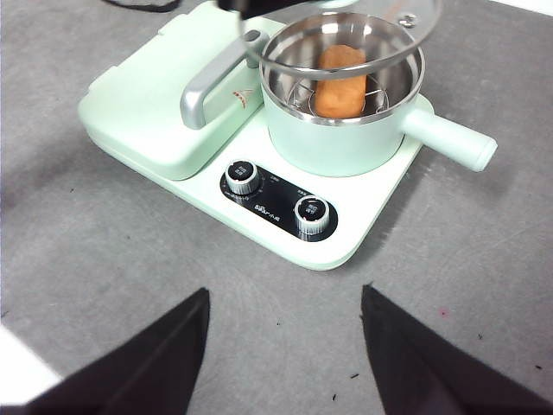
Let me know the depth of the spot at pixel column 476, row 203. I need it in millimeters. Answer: around 449 mm
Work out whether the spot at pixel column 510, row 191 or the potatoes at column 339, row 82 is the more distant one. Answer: the spot at pixel column 510, row 191
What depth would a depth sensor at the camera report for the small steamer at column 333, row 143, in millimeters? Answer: around 363 mm
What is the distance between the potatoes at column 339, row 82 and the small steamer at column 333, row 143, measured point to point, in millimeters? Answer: around 58 mm
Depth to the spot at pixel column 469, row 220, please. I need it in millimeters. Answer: around 438 mm
